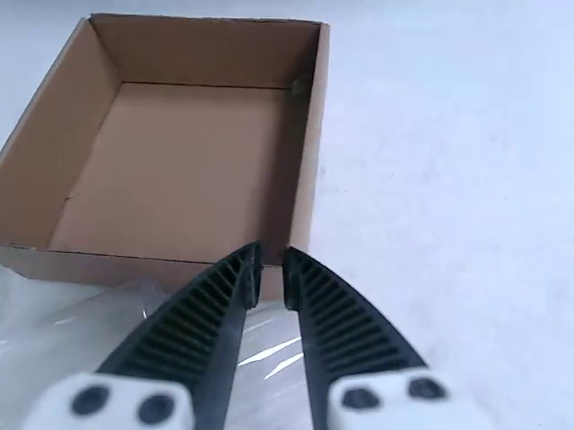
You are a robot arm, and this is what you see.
The spot at (546, 413) or the spot at (455, 400): which one is nearer the camera?
Answer: spot at (455, 400)
How far into the scene is the spot at (540, 291), counting from the camera in cm? Number only.
Answer: 20.8
what depth is the spot at (559, 253) at
Measure in cm. Number only.
Answer: 21.8
